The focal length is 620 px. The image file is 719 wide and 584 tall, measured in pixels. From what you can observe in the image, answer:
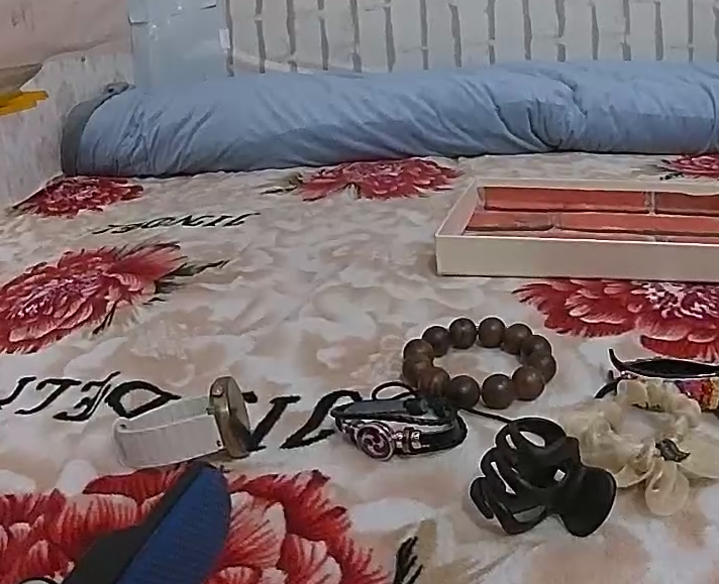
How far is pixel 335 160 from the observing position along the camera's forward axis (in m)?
1.080

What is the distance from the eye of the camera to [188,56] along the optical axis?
148.9cm

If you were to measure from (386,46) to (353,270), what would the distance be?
104.1 centimetres

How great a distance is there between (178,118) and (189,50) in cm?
46.1

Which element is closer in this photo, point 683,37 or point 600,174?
point 600,174

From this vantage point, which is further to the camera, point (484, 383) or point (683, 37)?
point (683, 37)

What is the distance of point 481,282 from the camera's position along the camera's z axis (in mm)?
509

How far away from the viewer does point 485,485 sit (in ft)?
0.787

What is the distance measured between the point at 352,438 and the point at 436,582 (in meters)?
0.109

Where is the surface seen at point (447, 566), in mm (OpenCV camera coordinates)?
(31, 108, 228)

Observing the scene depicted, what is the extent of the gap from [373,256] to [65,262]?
1.279 ft

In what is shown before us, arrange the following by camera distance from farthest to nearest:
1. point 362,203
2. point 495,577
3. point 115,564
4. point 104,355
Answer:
1. point 362,203
2. point 104,355
3. point 495,577
4. point 115,564

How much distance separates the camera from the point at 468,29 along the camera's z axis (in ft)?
4.479

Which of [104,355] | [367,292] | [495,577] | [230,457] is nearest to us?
[495,577]

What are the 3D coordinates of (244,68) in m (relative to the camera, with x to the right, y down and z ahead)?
(-0.306, -0.558, 1.495)

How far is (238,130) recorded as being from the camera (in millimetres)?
1095

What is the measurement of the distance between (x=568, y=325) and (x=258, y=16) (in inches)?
51.39

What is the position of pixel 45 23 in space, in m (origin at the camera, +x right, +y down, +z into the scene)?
(-0.678, -0.541, 1.097)

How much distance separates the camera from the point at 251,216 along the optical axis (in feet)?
2.596

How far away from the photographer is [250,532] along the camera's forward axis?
0.836 ft

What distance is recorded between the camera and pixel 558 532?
232mm

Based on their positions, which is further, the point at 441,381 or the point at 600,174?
the point at 600,174

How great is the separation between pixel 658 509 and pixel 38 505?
0.295 meters
